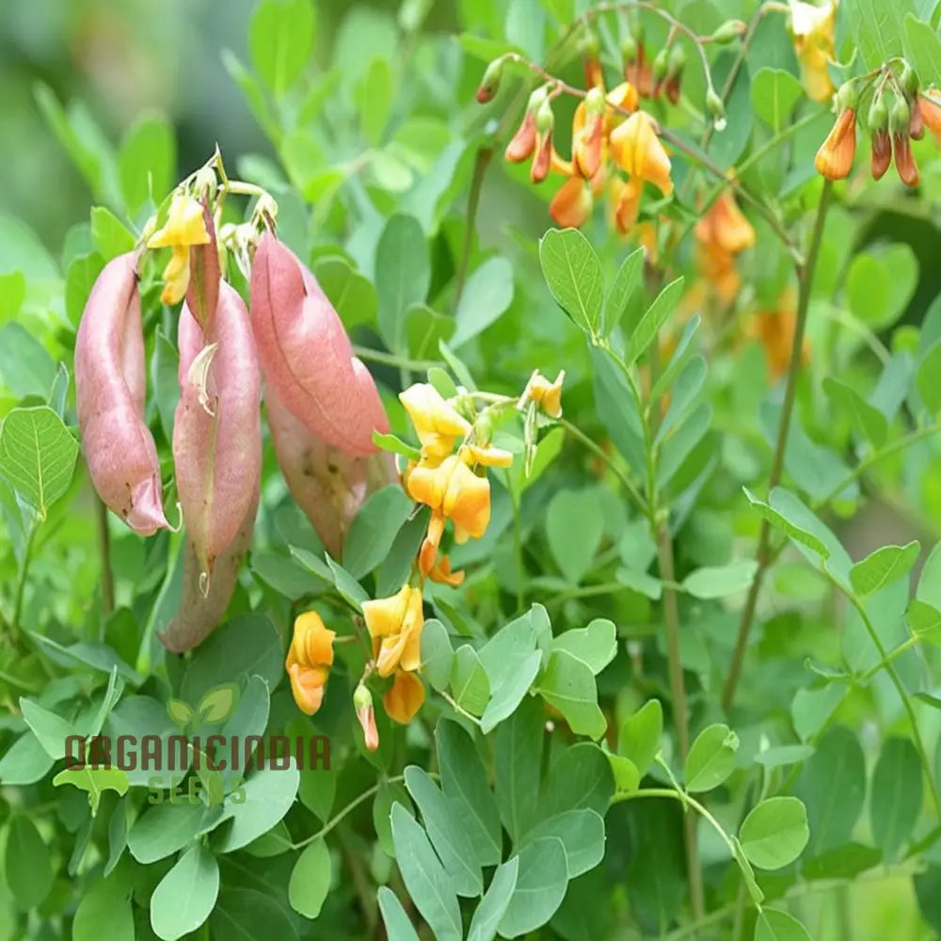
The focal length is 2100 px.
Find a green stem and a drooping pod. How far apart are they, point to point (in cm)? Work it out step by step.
Green stem: at (778, 447), depth: about 47.3 cm
Drooping pod: at (215, 428), depth: about 40.4 cm
Gap across the image: about 11.8 cm
Depth gap = 47.3 - 40.4 = 6.9 cm
Straight-line distance = sqrt(gap across the image^2 + depth gap^2) = sqrt(11.8^2 + 6.9^2) = 13.7 cm
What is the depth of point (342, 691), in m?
0.45
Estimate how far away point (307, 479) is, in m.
0.43
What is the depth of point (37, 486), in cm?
41.1
